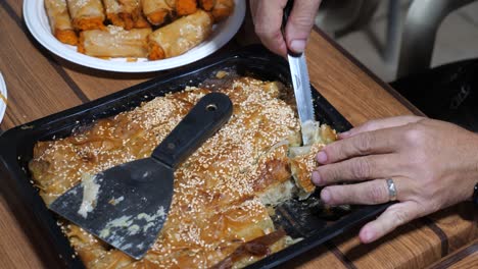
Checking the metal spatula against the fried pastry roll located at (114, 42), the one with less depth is the metal spatula.
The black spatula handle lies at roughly 91.7 centimetres from the camera.
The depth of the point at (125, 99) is 96.0 centimetres.
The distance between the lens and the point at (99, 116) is 95.3 centimetres.
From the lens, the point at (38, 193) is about 86.5 centimetres away.
